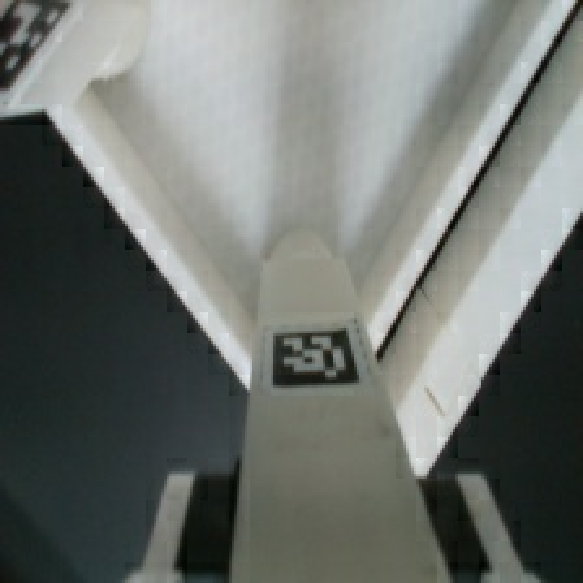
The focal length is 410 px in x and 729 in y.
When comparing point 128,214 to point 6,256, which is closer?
point 128,214

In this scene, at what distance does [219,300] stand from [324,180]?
54 millimetres

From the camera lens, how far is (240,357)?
162mm

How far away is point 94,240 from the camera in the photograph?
0.181 metres

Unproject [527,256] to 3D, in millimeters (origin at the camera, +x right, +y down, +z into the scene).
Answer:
(89, -7, 159)

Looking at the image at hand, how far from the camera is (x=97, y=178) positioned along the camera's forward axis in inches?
5.93

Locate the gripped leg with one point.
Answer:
(318, 357)

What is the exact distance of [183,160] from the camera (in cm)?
17.6

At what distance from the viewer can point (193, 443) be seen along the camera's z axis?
0.649 feet

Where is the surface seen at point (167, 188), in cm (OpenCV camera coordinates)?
(-5.5, -2.4, 17.7)

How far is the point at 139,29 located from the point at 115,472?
0.117 m

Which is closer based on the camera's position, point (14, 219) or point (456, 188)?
point (456, 188)

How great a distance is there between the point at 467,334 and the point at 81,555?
0.191 metres

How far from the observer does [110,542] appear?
20.5cm

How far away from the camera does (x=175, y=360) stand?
0.626 feet

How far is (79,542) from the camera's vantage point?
8.03 inches

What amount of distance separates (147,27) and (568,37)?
16.9cm

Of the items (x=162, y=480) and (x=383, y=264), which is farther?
(x=162, y=480)
